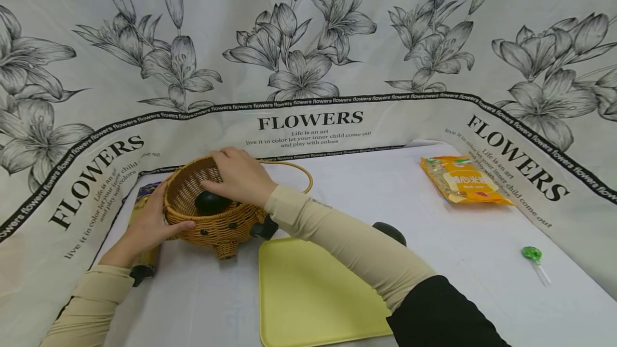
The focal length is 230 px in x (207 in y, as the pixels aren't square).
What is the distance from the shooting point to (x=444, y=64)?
0.577 meters

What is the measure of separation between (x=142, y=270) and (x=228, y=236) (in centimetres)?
17.0

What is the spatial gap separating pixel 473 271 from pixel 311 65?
60.3 cm

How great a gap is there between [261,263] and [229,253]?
7.1 cm

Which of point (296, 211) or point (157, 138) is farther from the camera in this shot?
point (157, 138)

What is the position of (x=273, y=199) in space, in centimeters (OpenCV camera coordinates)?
(-3.5, 3.9, 32.0)

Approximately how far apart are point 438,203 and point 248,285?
500 millimetres

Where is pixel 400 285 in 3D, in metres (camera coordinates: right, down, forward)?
(0.114, 0.140, 0.262)

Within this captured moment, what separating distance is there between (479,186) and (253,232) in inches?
22.56

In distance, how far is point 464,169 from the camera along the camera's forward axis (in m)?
0.621

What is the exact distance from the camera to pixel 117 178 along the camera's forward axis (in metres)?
0.601

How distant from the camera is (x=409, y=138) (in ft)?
2.477

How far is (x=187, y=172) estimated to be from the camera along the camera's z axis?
0.552 meters

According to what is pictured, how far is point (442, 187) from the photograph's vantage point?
0.603 metres

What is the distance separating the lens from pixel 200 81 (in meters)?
0.525

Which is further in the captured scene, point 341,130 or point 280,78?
point 341,130

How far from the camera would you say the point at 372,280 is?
11.28 inches

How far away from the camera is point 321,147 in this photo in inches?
29.07

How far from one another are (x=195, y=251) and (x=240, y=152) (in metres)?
0.296

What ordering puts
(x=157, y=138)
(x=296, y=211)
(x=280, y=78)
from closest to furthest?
(x=296, y=211)
(x=280, y=78)
(x=157, y=138)

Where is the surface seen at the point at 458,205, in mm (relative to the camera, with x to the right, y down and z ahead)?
(399, 90, 583)

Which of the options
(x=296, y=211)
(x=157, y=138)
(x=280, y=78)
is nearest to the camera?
(x=296, y=211)
